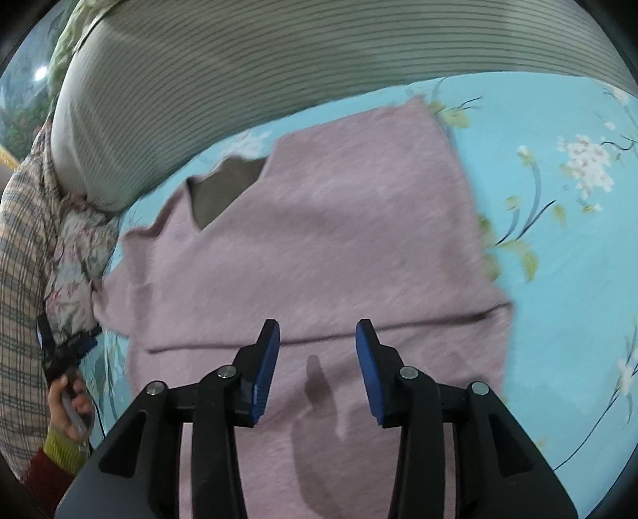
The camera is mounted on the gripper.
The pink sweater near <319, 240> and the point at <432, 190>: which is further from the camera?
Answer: pink sweater near <319, 240>
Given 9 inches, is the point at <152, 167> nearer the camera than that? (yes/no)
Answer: no
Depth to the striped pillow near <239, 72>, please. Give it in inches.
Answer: 8.6
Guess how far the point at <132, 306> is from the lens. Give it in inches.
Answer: 12.7
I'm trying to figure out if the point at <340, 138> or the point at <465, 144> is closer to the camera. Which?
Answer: point at <465, 144>
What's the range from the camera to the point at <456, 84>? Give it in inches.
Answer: 6.9
